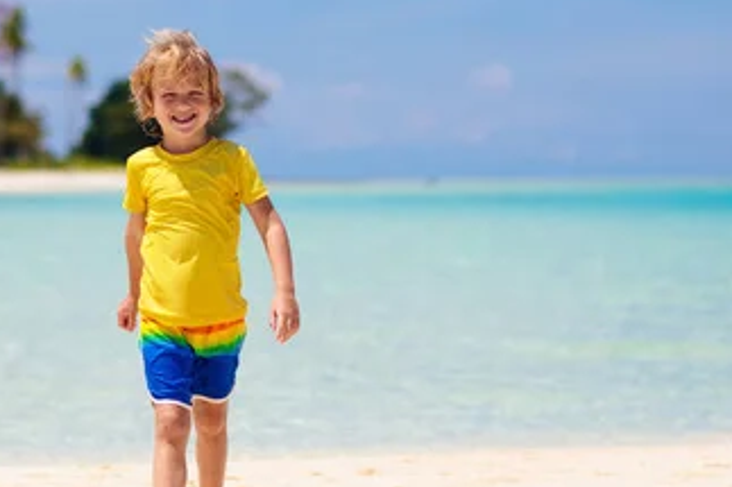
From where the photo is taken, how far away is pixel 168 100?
5.00 metres

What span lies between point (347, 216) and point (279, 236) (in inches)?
2455

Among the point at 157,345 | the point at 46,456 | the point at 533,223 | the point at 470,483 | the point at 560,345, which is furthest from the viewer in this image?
the point at 533,223

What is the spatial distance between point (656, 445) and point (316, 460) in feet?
7.43

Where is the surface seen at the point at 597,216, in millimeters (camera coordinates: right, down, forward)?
(10897, -1284, 70639)

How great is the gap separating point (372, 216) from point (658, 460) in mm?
60136

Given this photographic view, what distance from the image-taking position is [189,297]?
5004 mm

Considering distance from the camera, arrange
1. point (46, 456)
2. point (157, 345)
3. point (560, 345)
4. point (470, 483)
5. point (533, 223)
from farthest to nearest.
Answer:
1. point (533, 223)
2. point (560, 345)
3. point (46, 456)
4. point (470, 483)
5. point (157, 345)

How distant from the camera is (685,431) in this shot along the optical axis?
391 inches

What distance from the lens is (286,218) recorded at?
65.5 meters

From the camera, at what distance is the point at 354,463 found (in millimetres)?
8085

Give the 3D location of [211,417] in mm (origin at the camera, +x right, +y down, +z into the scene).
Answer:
(-539, 610, 5253)

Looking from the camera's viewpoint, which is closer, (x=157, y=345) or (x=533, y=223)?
(x=157, y=345)

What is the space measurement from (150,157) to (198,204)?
25 cm

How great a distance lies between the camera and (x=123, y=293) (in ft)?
70.7

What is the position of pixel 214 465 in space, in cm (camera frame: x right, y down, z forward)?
(-55, 80, 542)

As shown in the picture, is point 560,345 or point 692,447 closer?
point 692,447

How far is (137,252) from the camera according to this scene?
5.18 meters

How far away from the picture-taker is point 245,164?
5158 mm

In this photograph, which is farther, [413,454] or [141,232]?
[413,454]

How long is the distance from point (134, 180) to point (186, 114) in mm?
315

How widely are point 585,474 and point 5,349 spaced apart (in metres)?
8.07

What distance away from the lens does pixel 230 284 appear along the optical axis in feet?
16.6
